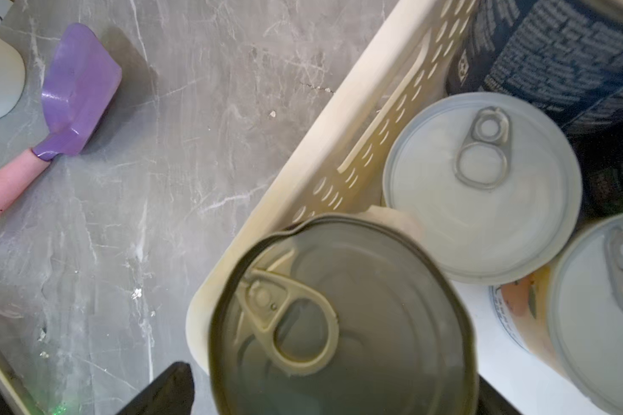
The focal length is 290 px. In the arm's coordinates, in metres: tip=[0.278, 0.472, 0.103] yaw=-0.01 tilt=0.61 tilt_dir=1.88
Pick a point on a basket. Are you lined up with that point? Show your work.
Basket: pixel (329, 179)
Spot straight below the gripper: (315, 379)
Offset right in the image ~ -0.001 m
Offset up in the image ~ 0.071 m
Image right, in the arm's axes = (cos(yaw), sin(yaw)) = (cos(-0.01), sin(-0.01)) = (1.000, -0.010)
Image up, in the arm's axes = (-sin(yaw), cos(yaw)) = (0.010, 1.000)
Move = offset right * image right + offset up * image up = -0.001 * (1.000, -0.010) + 0.071 * (0.010, 1.000) = (0.000, 0.071) m
Target = tip + move = (0.278, 0.472) + (0.000, 0.071) = (0.278, 0.543) m
Length of the move = sqrt(0.000**2 + 0.071**2) = 0.071 m
Lined up (within 0.02 m)? 0.071 >= 0.02, so no
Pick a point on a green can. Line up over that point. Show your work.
Green can: pixel (343, 368)
Spot straight below the gripper: (315, 379)
Offset right in the image ~ 0.012 m
Offset up in the image ~ 0.011 m
Image right, in the arm's axes = (cos(yaw), sin(yaw)) = (cos(-0.01), sin(-0.01)) = (1.000, -0.010)
Image up, in the arm's axes = (-sin(yaw), cos(yaw)) = (0.010, 1.000)
Move = offset right * image right + offset up * image up = 0.012 * (1.000, -0.010) + 0.011 * (0.010, 1.000) = (0.012, 0.011) m
Target = tip + move = (0.278, 0.472) + (0.012, 0.011) = (0.290, 0.483) m
Length of the move = sqrt(0.012**2 + 0.011**2) = 0.016 m
Already lined up (within 0.02 m)? 0.016 < 0.02, so yes
